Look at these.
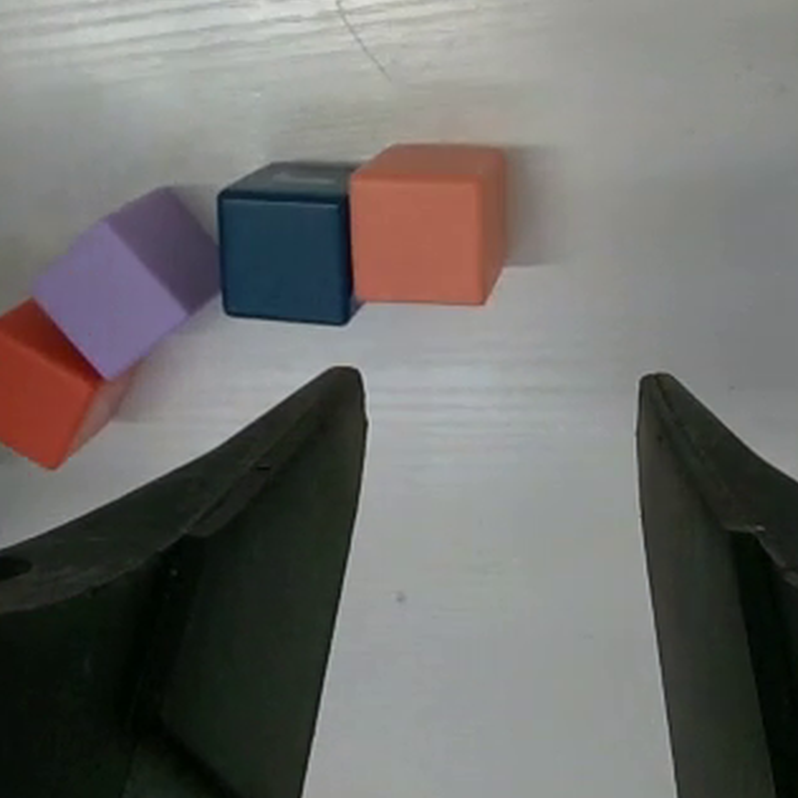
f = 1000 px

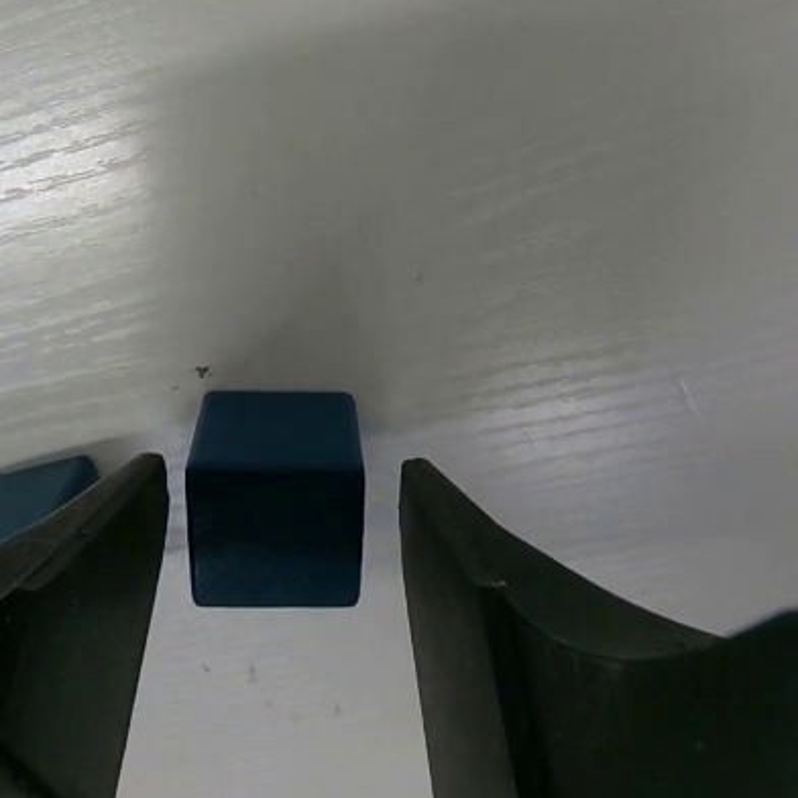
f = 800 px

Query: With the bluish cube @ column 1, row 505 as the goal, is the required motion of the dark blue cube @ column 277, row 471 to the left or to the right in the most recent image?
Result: Left.
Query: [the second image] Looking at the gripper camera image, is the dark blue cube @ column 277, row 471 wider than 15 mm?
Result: Yes.
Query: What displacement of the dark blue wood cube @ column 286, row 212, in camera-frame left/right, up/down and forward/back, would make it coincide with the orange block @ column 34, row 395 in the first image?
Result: Left by 67 mm, down by 43 mm, forward by 22 mm.
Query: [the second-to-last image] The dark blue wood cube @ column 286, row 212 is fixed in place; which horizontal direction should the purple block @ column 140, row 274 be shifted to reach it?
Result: Right.
